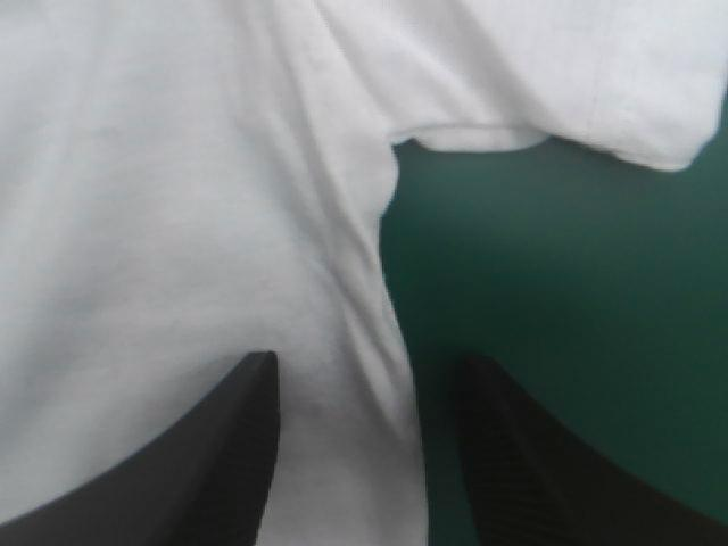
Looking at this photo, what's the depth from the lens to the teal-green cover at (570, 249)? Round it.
0.12 m
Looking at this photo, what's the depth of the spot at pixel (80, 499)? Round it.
0.07 m
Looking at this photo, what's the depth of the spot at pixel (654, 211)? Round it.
0.12 m
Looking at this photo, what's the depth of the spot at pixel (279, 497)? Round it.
0.14 m
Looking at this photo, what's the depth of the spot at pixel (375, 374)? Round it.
0.13 m
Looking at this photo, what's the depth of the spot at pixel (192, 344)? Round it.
0.13 m
